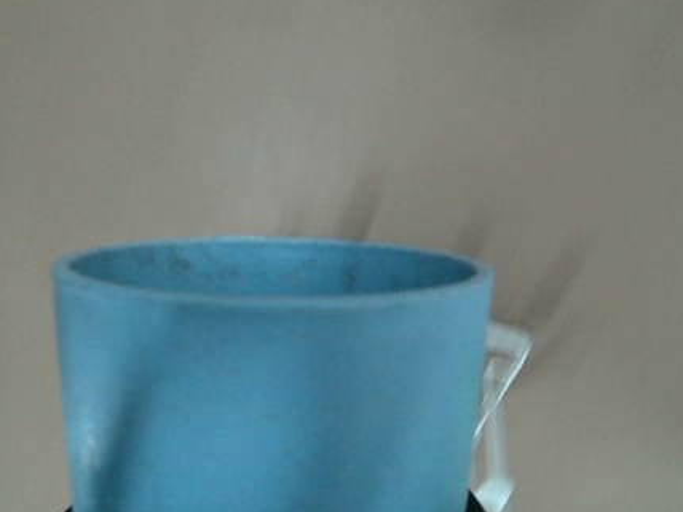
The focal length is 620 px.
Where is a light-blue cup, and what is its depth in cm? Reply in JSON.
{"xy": [270, 393], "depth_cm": 9.1}
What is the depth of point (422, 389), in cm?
9.9
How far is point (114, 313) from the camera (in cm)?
9.1
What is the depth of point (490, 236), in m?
0.46
